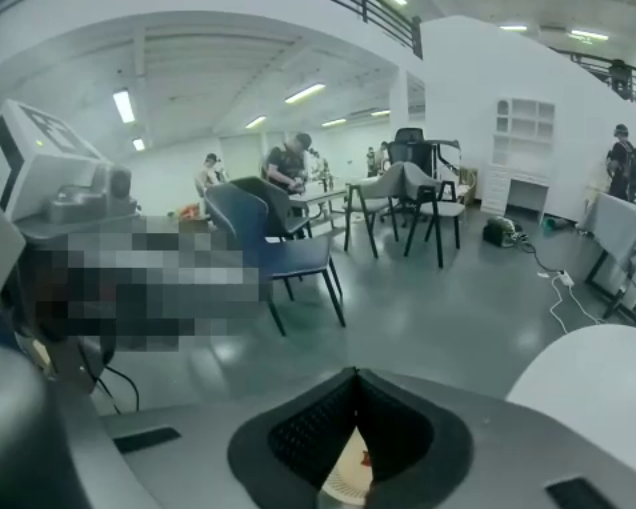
Q1. Give the depth of point (291, 323) relative to the camera.
[A] 125.9 cm
[B] 220.5 cm
[C] 71.9 cm
[D] 386.1 cm
A1. [A] 125.9 cm

Q2. Compared with point (504, 348), is point (402, 84) farther from the camera?
[A] No
[B] Yes
A2. [B] Yes

Q3. Is the distance from the camera to point (446, 361) smaller than the distance from the camera to point (519, 232)?
[A] Yes
[B] No
A3. [A] Yes

Q4. Nearer to camera: point (272, 277), or point (271, 343)?
[A] point (272, 277)
[B] point (271, 343)
A4. [A] point (272, 277)

Q5. What's the distance between point (402, 84) and point (504, 348)?
[A] 220.7 cm
[B] 408.1 cm
A5. [B] 408.1 cm

Q6. Straight-line distance, point (446, 361) to point (519, 232)?
[A] 190.0 cm
[B] 384.4 cm
A6. [A] 190.0 cm

